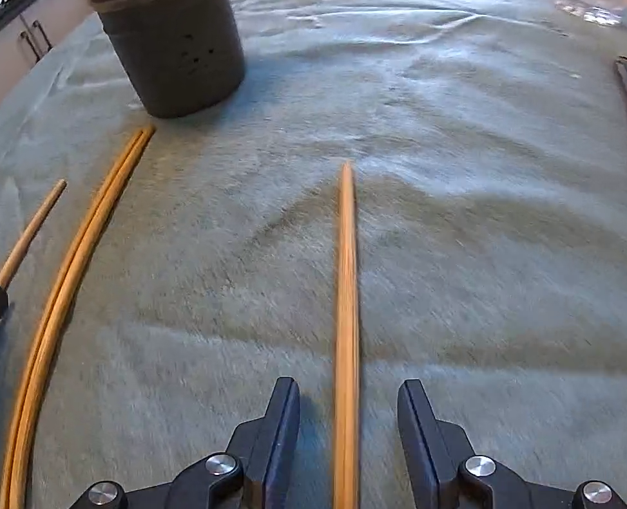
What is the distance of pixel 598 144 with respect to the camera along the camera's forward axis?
0.561 ft

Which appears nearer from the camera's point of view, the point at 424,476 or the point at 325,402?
the point at 424,476

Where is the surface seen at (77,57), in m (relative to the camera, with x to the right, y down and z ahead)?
(-0.264, -0.223, 0.343)

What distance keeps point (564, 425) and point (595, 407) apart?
1.5 centimetres

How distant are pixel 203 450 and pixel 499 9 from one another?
0.367 meters

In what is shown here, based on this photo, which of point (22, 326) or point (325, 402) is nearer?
point (325, 402)

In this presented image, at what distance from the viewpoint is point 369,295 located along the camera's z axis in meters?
0.145

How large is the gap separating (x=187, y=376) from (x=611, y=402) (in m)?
0.159

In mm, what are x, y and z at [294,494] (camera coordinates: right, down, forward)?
(-7, 77, 111)

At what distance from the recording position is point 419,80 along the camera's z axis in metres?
0.213

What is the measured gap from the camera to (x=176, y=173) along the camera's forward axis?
0.655 ft

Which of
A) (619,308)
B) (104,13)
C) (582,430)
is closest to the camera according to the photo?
(582,430)

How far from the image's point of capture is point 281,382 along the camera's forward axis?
0.383 feet

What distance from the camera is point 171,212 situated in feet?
0.606

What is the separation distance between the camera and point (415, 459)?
8.4 cm

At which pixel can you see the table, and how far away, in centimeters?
[481,112], 19.2 centimeters

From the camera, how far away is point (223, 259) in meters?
0.165
